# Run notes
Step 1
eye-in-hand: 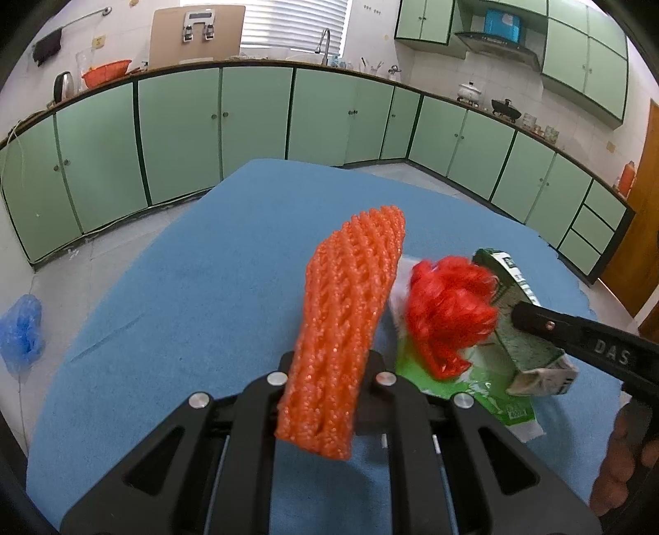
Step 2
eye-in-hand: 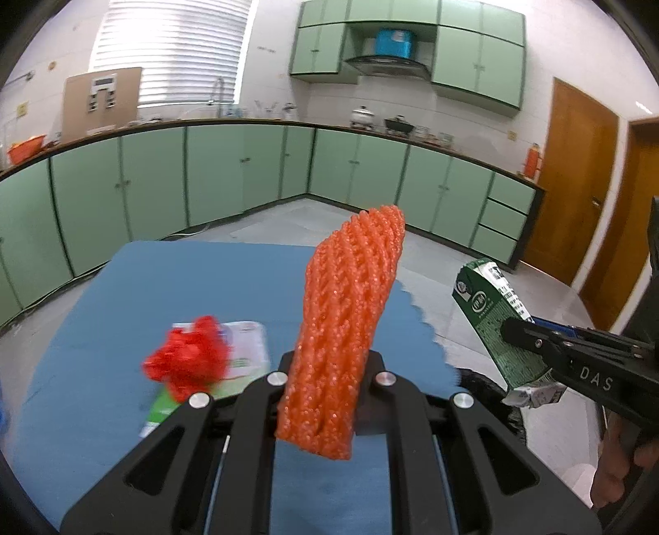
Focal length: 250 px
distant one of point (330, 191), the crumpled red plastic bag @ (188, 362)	point (330, 191)
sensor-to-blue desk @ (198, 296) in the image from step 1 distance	18 cm
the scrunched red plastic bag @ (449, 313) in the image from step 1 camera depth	13 cm
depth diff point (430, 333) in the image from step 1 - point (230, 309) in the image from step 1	-4 cm
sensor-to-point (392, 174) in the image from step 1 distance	199 cm
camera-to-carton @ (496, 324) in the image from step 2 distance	15 cm
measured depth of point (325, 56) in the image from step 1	151 cm
